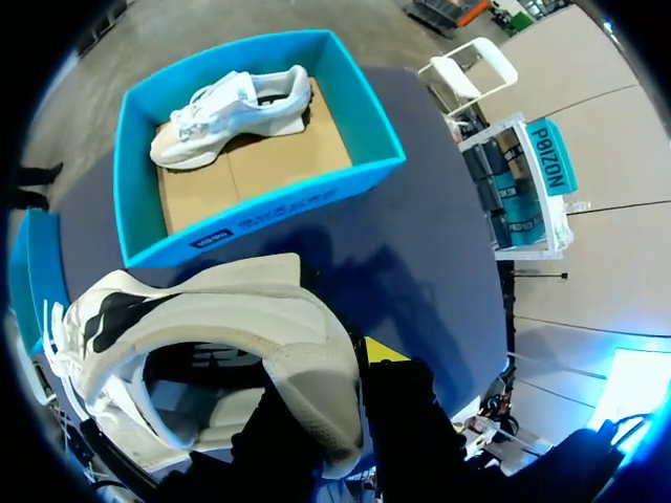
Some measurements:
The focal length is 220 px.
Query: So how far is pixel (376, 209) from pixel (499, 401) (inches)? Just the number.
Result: 101
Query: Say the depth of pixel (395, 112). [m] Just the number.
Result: 0.42
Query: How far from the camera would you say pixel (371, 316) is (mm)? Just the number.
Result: 390
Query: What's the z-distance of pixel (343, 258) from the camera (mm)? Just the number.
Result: 377
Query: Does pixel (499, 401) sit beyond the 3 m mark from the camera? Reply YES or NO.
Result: NO
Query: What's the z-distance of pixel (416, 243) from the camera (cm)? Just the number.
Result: 42
